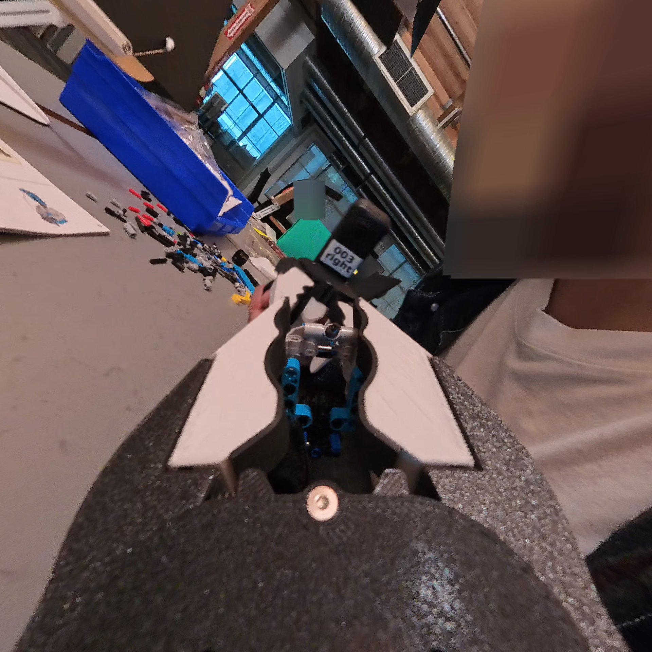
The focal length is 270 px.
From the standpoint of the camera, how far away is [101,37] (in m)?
0.292

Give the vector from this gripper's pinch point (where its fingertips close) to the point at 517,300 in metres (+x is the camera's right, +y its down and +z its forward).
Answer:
(0.205, -0.013, 0.142)

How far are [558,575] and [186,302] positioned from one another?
33.5 cm

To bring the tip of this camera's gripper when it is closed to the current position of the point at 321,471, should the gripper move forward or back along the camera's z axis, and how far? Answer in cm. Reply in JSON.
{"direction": "forward", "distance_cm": 9.9}

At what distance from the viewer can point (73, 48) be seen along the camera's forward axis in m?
3.054

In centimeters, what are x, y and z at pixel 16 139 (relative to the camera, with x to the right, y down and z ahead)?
(-30.2, -18.2, 26.7)

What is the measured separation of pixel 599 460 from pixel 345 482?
0.658 feet

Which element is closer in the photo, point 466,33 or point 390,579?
point 390,579

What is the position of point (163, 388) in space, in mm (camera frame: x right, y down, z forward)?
(-118, 45, 197)

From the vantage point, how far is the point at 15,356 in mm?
137

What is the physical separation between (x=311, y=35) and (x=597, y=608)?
21.129 ft

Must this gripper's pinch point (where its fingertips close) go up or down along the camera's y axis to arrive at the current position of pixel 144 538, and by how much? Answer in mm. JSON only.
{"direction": "down", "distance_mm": 53}

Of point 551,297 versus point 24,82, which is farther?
point 24,82

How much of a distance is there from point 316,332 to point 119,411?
0.128 metres

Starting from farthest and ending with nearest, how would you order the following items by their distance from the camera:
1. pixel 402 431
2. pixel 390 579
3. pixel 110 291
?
pixel 110 291, pixel 402 431, pixel 390 579

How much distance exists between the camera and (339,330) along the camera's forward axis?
13.5 cm

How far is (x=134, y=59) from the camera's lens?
34.0cm

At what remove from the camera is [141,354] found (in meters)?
0.203

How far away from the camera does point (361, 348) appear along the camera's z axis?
10.6 cm

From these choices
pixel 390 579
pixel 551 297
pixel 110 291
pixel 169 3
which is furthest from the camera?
pixel 169 3

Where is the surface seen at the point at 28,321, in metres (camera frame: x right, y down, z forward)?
(-0.168, -0.002, 0.154)

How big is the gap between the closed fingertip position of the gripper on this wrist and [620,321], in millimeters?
255

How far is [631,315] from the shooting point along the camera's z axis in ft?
0.726

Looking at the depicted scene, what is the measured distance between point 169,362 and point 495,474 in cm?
22.8

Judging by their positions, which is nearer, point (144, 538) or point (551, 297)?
point (144, 538)

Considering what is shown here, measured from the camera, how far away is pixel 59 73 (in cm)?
268.0

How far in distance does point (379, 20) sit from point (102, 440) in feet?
3.320
